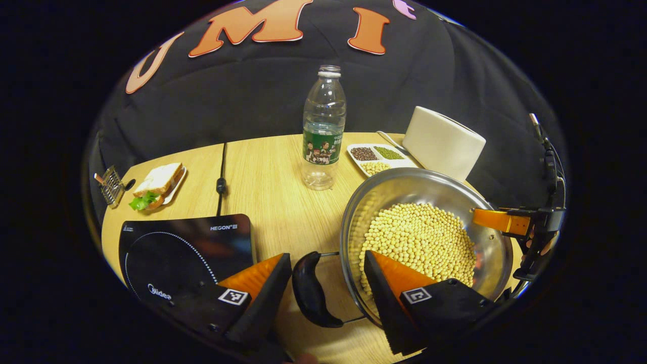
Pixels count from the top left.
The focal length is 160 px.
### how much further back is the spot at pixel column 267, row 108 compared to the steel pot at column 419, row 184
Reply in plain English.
By about 0.218 m.

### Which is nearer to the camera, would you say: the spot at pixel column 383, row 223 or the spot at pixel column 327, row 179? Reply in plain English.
Going with the spot at pixel column 383, row 223.

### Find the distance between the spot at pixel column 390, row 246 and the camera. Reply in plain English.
It's about 0.167 m away.

